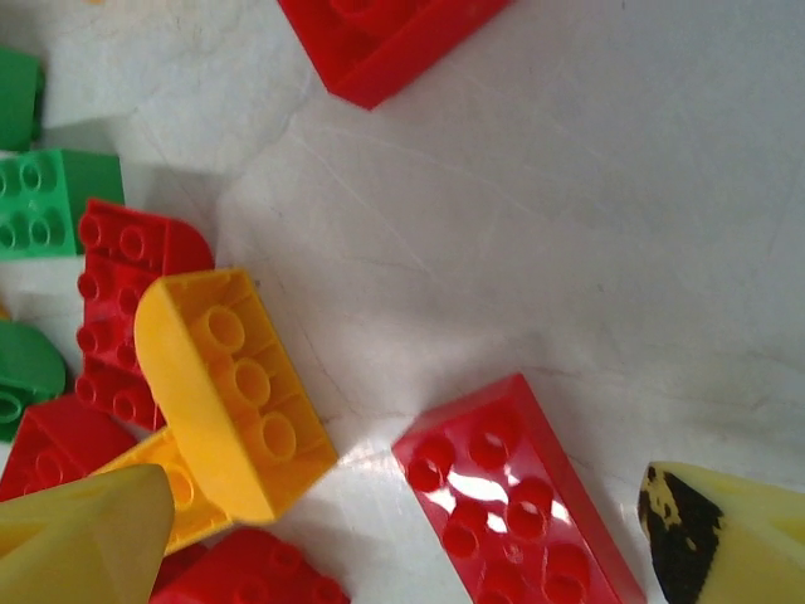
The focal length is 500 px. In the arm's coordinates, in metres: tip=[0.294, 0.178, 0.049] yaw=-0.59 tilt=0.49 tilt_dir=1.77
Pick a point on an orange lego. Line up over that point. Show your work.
Orange lego: pixel (224, 384)
Spot straight below the gripper: (433, 452)
Error right in the picture ~ -0.052 m
Error up in the picture ~ 0.012 m
Picture right, in the arm's axes = (cos(yaw), sin(yaw)) = (cos(-0.59), sin(-0.59)) = (0.831, -0.556)
Picture up, in the arm's axes = (-sin(yaw), cos(yaw)) = (0.556, 0.831)
Move = error right * picture right + error up * picture up = -0.052 * (0.831, -0.556) + 0.012 * (0.556, 0.831) = (-0.037, 0.039) m
Target = tip + move = (0.294, 0.178) + (-0.037, 0.039) = (0.257, 0.217) m
Length of the move = sqrt((-0.037)**2 + 0.039**2) = 0.054 m
Lined up already (within 0.02 m)? 0.054 >= 0.02, so no
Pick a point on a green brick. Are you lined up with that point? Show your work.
Green brick: pixel (48, 185)
Spot straight below the gripper: (433, 452)
Error right in the picture ~ -0.116 m
Error up in the picture ~ 0.064 m
Picture right, in the arm's axes = (cos(yaw), sin(yaw)) = (cos(-0.59), sin(-0.59)) = (0.831, -0.556)
Picture up, in the arm's axes = (-sin(yaw), cos(yaw)) = (0.556, 0.831)
Move = error right * picture right + error up * picture up = -0.116 * (0.831, -0.556) + 0.064 * (0.556, 0.831) = (-0.061, 0.118) m
Target = tip + move = (0.294, 0.178) + (-0.061, 0.118) = (0.233, 0.296) m
Length of the move = sqrt((-0.061)**2 + 0.118**2) = 0.133 m
Lined up (within 0.02 m)? 0.133 >= 0.02, so no
